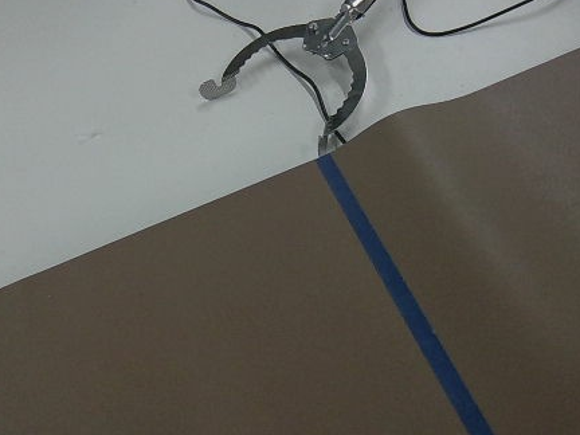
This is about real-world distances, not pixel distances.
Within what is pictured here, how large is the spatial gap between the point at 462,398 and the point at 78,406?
0.19m

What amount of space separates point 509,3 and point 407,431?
1.451ft

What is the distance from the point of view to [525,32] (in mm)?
558

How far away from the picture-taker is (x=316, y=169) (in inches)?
14.86

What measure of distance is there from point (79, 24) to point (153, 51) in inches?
4.07

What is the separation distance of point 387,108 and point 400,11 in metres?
0.12

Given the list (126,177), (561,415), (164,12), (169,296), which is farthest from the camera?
(164,12)

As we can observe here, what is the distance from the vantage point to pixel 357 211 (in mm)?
358

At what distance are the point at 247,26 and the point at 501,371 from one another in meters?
0.43

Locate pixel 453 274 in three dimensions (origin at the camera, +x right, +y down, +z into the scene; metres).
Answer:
(0.086, 0.030, 0.330)

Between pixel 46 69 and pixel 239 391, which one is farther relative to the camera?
pixel 46 69

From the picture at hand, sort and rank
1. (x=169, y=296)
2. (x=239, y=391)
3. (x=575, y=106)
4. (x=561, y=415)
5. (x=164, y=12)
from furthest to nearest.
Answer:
(x=164, y=12), (x=575, y=106), (x=169, y=296), (x=239, y=391), (x=561, y=415)

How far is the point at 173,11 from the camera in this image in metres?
0.64

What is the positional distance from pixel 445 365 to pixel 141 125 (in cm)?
36.4

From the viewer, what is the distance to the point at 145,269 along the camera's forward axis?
14.13 inches

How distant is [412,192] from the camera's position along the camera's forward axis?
0.36 m

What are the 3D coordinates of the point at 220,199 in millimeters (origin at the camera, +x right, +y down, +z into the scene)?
(-42, -11, 376)

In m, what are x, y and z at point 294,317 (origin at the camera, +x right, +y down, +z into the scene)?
(0.002, 0.053, 0.330)

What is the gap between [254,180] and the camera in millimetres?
509

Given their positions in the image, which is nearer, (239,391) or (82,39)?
(239,391)

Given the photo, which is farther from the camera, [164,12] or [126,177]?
[164,12]

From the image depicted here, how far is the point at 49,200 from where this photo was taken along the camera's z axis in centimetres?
52.8

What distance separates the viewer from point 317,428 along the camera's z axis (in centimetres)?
29.9
